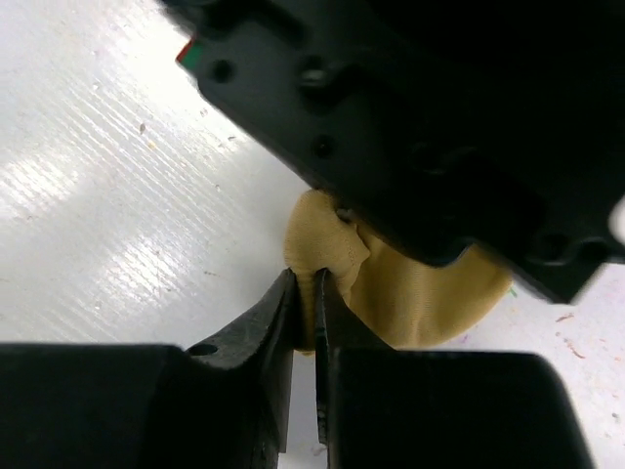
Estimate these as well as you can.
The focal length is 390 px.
Q: Which one's further back, pixel (312, 228) or pixel (274, 269)?
A: pixel (274, 269)
Q: Please determine how far apart pixel (35, 76) and pixel (312, 228) are.
A: 118 millimetres
Q: What's the length of the vector from pixel (40, 129) to pixel (338, 220)?
A: 116 millimetres
Q: How far into the scene is pixel (2, 126), counting from the camera?
A: 140 millimetres
